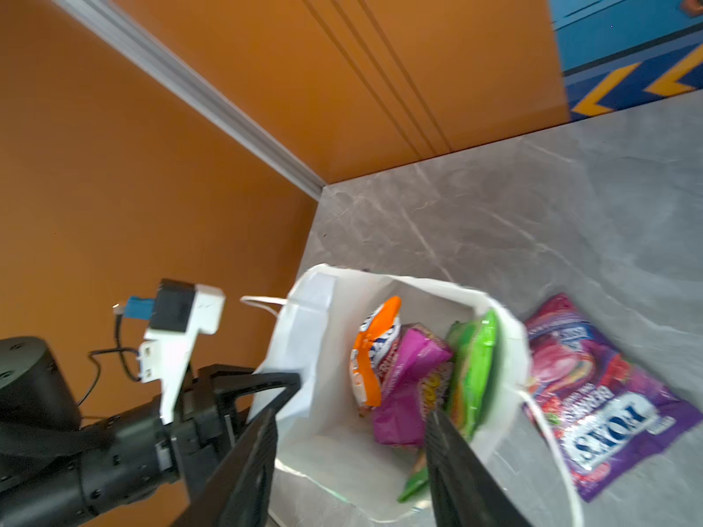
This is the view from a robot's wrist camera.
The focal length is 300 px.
[request] Estimate depth: the spot at column 597, row 124. (Unit: meters) Round it.
[reply] 0.44 metres
[request] The spot at column 519, row 440 is how far from the camera? (Unit: meters) Round it.
[reply] 0.37 metres
[request] The spot at column 535, row 209 is how far from the camera? (Unit: meters) Round it.
[reply] 0.46 metres
